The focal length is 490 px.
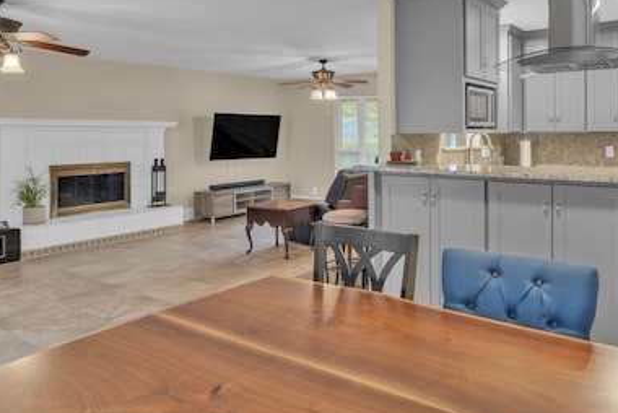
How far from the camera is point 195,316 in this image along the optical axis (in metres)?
1.56

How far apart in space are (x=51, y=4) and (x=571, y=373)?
16.0 ft

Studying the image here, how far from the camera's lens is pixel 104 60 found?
7.38 metres

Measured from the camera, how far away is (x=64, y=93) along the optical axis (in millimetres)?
7067

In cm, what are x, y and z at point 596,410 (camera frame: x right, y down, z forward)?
(55, 39, 91)

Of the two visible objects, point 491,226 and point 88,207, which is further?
point 88,207

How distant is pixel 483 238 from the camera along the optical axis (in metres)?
3.10

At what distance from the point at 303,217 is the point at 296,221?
105mm

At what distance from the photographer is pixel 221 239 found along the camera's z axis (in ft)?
23.1

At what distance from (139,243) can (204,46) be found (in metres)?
2.73

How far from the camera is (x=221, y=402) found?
1.07m

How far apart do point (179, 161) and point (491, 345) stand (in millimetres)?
7829

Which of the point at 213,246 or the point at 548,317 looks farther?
the point at 213,246

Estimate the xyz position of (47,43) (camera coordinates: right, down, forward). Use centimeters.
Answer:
(-223, -144, 458)

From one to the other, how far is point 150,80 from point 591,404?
799 centimetres

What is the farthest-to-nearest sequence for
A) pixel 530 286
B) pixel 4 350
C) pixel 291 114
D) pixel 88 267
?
1. pixel 291 114
2. pixel 88 267
3. pixel 4 350
4. pixel 530 286

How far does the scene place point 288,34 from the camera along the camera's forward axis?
555 cm

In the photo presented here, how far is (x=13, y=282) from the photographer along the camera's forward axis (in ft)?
17.7

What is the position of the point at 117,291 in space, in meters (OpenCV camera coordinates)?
(-1.67, 0.74, 4.87)

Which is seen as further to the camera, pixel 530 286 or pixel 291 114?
pixel 291 114

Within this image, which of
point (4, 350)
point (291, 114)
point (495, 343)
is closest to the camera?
point (495, 343)

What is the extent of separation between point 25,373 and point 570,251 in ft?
8.49

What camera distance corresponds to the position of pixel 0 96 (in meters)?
6.59
